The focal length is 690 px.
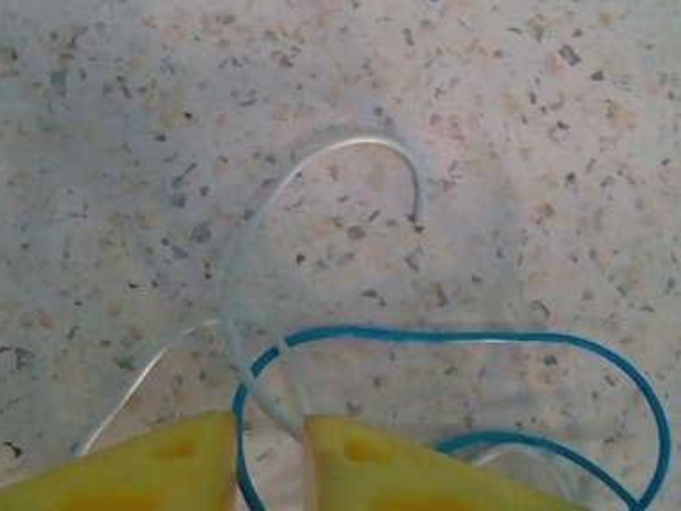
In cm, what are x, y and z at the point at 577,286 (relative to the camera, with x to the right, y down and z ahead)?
(4.7, 0.6, 14.7)

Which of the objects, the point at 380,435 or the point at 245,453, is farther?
the point at 245,453

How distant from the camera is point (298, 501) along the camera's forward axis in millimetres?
129

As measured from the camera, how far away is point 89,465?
0.074m

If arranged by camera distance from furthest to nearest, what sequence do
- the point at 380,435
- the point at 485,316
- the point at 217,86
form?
the point at 485,316
the point at 217,86
the point at 380,435

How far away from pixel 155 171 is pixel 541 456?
9.4 centimetres

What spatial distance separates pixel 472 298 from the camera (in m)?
0.139

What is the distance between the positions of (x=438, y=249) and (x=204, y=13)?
0.062 meters

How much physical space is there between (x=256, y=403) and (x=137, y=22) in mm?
71

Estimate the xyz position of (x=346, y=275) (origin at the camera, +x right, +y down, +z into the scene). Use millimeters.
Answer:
(1, 4, 130)

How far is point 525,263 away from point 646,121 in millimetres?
41

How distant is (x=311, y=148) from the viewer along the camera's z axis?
126 millimetres

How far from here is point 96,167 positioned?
11.4cm

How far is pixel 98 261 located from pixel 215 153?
1.09 inches

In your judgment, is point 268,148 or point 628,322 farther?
point 628,322

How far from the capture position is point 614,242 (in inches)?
5.87

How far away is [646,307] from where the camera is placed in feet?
0.500

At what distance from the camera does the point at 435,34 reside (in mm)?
134

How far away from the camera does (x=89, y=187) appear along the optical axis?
0.114 m

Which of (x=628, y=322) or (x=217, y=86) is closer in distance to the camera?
(x=217, y=86)

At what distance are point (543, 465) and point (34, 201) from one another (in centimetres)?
11.0

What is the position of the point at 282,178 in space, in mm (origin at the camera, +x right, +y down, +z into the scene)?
(-10, -14, 122)

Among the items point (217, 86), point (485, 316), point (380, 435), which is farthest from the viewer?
point (485, 316)
